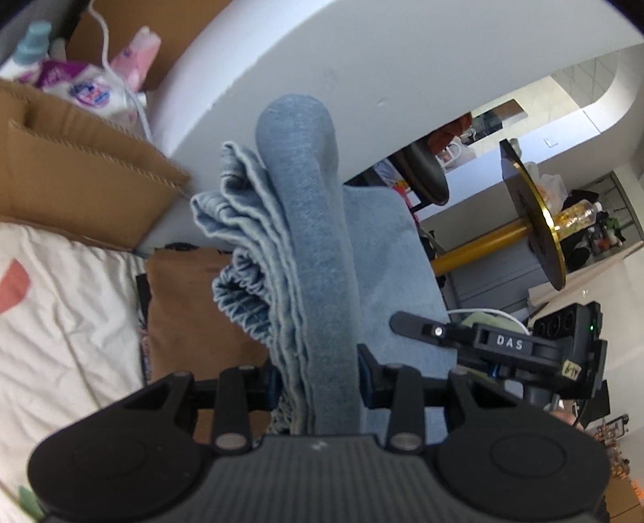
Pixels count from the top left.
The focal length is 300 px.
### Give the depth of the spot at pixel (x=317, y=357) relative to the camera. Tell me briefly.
The spot at pixel (x=317, y=357) lies at roughly 0.111 m from the camera.

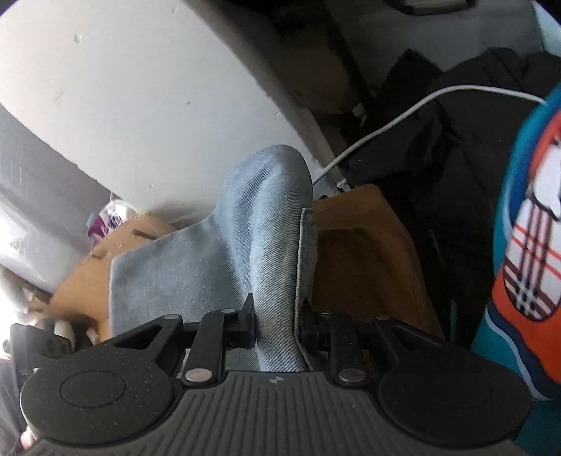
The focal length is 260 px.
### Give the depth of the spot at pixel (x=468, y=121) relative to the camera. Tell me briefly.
The spot at pixel (x=468, y=121) lies at roughly 0.207 m from the camera.

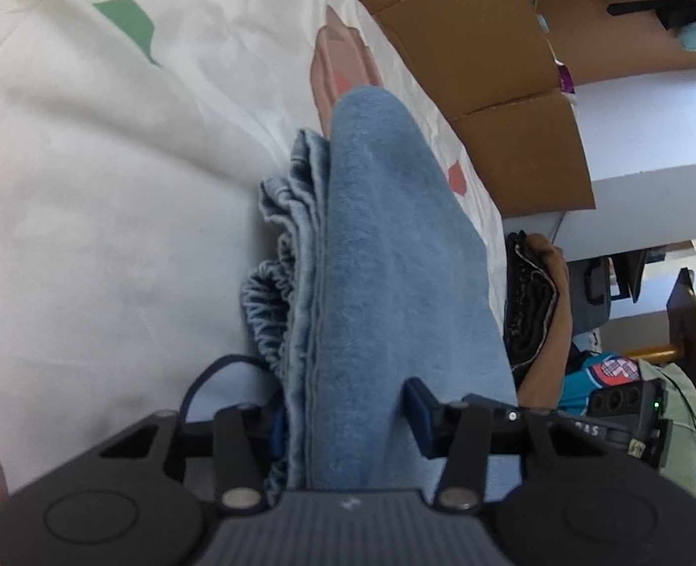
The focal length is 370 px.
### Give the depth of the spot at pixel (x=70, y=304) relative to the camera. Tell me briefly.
The spot at pixel (x=70, y=304) lies at roughly 0.097 m from the camera.

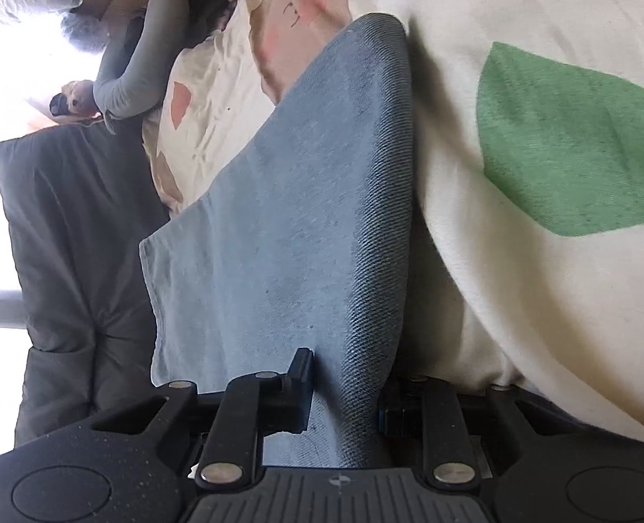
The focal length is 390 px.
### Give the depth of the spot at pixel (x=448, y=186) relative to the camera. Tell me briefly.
The spot at pixel (x=448, y=186) lies at roughly 0.108 m from the camera.

